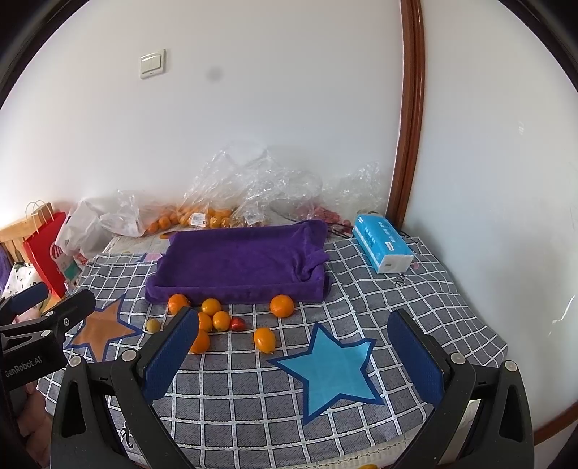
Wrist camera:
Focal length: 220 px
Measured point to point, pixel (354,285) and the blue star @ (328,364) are 7 inches apart.
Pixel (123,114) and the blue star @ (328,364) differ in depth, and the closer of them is the blue star @ (328,364).
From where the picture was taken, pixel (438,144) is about 19 inches away.
